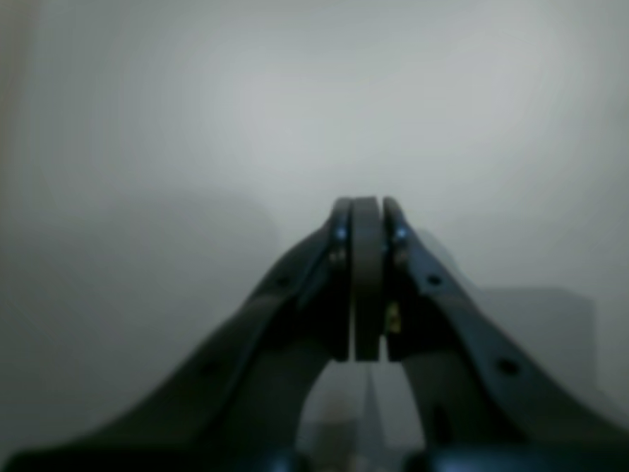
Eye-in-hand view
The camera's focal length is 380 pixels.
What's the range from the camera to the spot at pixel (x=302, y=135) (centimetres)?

~15.6 centimetres

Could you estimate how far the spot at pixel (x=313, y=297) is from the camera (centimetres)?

~8.6 centimetres

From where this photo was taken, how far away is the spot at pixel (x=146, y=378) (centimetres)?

~17.5 centimetres

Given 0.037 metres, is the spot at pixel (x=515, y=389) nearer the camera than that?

no

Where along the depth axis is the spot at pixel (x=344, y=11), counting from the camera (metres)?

~0.150 metres

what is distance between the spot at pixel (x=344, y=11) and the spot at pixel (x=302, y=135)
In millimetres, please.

~50 millimetres

